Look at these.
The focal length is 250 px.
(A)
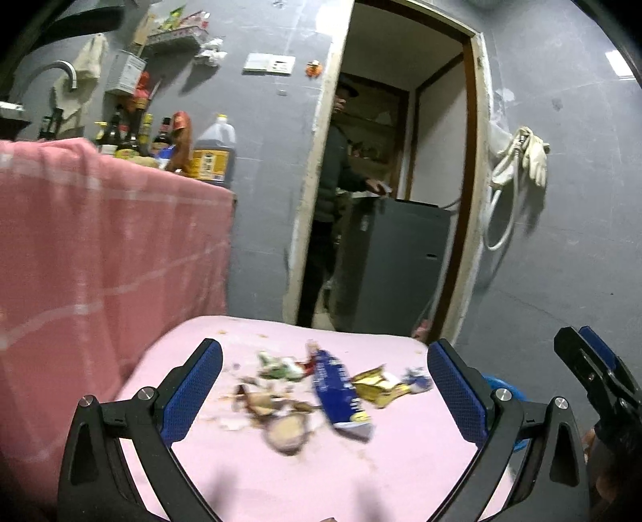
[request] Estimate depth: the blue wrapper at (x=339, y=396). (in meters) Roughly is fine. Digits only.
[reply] 0.25
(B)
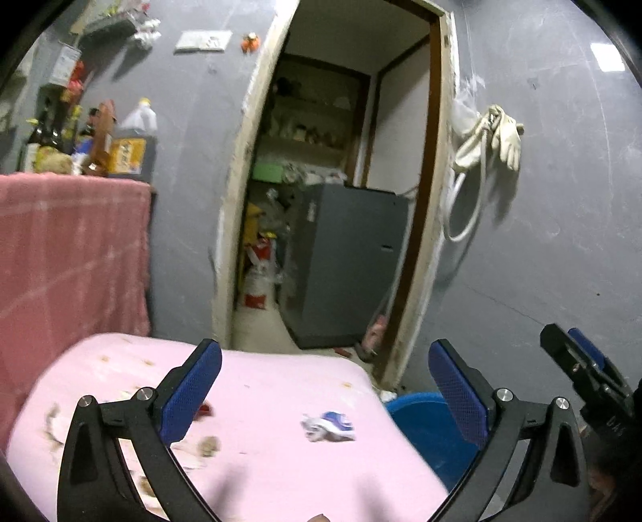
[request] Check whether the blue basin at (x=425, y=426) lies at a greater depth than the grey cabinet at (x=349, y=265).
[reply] No.
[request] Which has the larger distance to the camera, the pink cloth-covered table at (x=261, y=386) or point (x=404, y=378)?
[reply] point (x=404, y=378)
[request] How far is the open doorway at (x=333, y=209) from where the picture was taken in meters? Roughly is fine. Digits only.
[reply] 1.09
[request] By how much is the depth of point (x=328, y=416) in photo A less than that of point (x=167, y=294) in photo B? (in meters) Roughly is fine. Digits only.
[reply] 0.41
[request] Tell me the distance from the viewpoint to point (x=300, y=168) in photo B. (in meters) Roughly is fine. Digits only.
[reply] 1.88
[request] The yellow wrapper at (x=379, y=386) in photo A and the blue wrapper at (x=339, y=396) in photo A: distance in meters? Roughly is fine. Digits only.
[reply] 0.05
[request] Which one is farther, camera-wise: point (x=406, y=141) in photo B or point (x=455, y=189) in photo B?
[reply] point (x=406, y=141) in photo B
